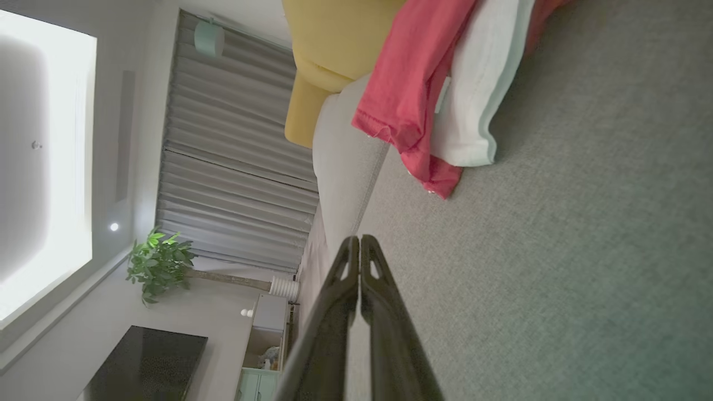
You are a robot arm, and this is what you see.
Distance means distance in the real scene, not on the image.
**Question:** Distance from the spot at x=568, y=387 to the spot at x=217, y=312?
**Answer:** 3.63m.

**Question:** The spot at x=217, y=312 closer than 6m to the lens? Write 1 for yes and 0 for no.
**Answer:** 1

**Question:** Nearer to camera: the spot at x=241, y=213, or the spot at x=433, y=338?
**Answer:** The spot at x=433, y=338.

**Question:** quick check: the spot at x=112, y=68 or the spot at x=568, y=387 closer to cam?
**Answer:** The spot at x=568, y=387.

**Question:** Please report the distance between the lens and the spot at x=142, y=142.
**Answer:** 3.25m.

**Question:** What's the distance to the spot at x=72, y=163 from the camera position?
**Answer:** 2.32m.

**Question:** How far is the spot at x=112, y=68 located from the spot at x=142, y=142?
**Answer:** 0.93m.

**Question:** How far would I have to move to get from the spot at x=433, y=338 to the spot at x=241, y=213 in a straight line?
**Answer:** 4.08m.

